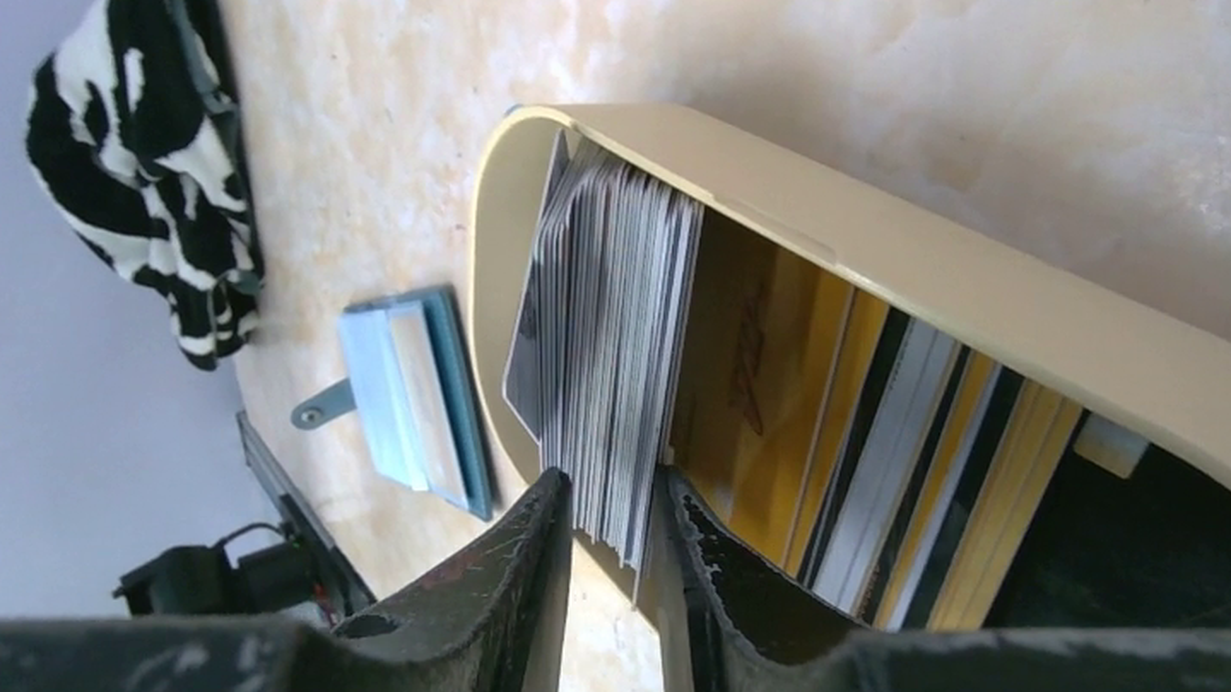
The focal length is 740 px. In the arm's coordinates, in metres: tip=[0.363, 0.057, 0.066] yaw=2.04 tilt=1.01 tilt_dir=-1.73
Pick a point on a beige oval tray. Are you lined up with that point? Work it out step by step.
Beige oval tray: at (1221, 407)
Going straight down, the gripper lands at: (644, 469)
Gap right in the image: about 0.088 m
Gap up in the image: about 0.038 m
Image right, in the arm's axes = (cos(yaw), sin(yaw)) = (cos(2.04), sin(2.04)) = (-0.452, 0.892)
Image up, in the arm's axes = (-sin(yaw), cos(yaw)) = (-0.892, -0.452)
Move = gap right * image right + gap up * image up = 0.088 * (-0.452, 0.892) + 0.038 * (-0.892, -0.452) = (-0.074, 0.061) m
Goal = tip + move = (0.363, 0.057) + (-0.074, 0.061) = (0.289, 0.118) m
Length of the move = sqrt((-0.074)^2 + 0.061^2) = 0.096 m
Lined up (within 0.02 m)? 0.096 >= 0.02, so no
